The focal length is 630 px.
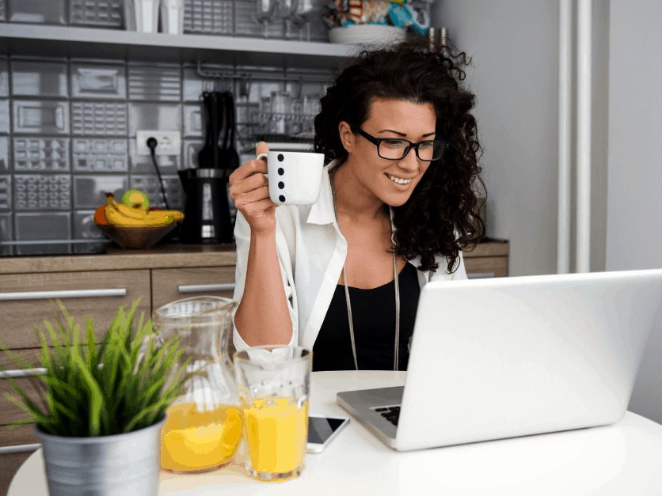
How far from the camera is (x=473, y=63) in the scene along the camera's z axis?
7.96ft

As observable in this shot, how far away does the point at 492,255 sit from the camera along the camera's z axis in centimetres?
227

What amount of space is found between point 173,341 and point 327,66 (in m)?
2.18

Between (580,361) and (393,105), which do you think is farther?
(393,105)

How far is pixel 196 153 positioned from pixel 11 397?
2.10 meters

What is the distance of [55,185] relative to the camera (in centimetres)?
241

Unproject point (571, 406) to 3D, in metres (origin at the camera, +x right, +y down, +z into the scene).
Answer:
(0.30, 0.20, 0.78)

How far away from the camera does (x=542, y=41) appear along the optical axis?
200 cm

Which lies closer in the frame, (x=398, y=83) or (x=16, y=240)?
(x=398, y=83)

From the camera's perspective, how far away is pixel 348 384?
1039 millimetres

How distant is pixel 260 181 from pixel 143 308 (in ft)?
3.65

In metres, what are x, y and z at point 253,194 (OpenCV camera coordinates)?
(-0.12, -0.08, 1.00)

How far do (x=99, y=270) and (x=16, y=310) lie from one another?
0.25m

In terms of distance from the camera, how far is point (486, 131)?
2.38 metres

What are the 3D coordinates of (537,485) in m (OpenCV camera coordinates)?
(0.22, 0.25, 0.67)

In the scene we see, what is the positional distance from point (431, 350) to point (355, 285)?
2.46 ft

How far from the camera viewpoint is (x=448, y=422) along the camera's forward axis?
72 cm

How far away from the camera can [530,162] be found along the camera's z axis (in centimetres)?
209

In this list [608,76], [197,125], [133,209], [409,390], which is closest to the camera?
[409,390]

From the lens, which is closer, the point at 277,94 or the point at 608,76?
the point at 608,76

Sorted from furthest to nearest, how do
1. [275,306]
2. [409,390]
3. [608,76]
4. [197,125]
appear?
[197,125], [608,76], [275,306], [409,390]

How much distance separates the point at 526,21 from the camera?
2.08m

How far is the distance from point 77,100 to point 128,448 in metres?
2.21
